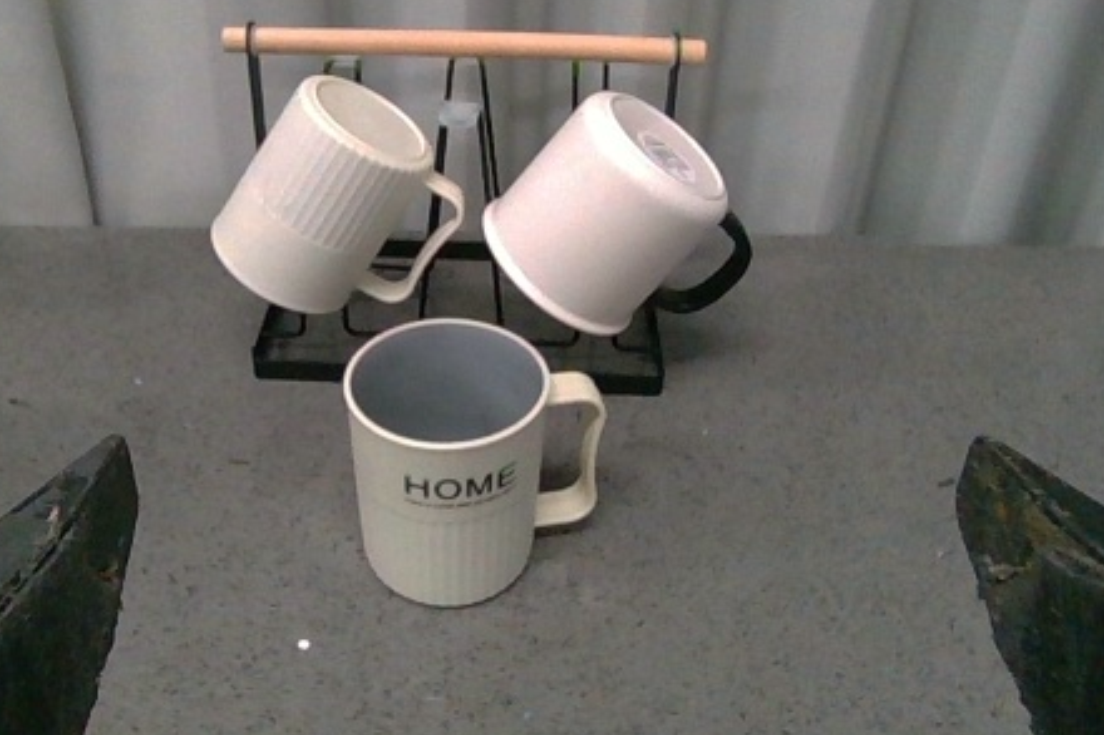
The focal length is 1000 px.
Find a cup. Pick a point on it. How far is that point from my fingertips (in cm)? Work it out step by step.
Where the fingertips would meet: at (524, 462), depth ~ 10.0 cm
Cup: at (447, 395), depth ~ 45.9 cm
Forward = object depth - fingertip depth = 45.9 - 10.0 = 35.9 cm
Right of the fingertips ~ -0.7 cm
Down from the fingertips ~ 5.0 cm
Total distance = sqrt(forward**2 + right**2 + down**2) = sqrt(35.9**2 + (-0.7)**2 + 5.0**2) = 36.3 cm
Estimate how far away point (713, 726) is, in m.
0.377
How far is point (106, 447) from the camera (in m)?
0.095
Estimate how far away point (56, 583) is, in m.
0.081
